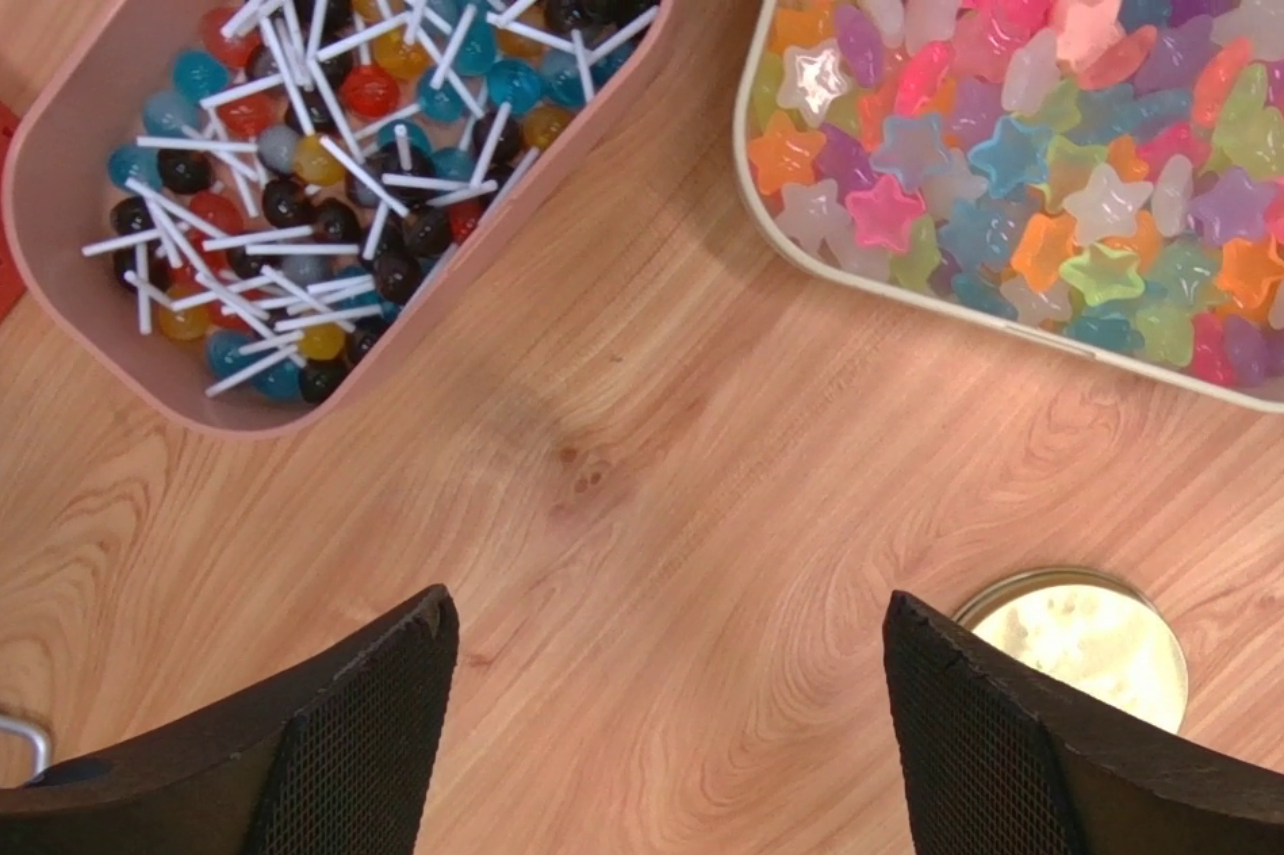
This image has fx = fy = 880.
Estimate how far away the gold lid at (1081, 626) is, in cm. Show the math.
Physical span ≈ 6.9 cm
Endpoints: (994, 584), (1186, 677)
Apparent span = √((1186 - 994)² + (677 - 584)²) = 213 px
Distance from the camera = focal length · physical span / apparent span = 880 · 6.9 / 213 = 28.5 cm
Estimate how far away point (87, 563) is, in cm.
29.3
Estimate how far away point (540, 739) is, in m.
0.31
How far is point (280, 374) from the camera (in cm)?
26.1
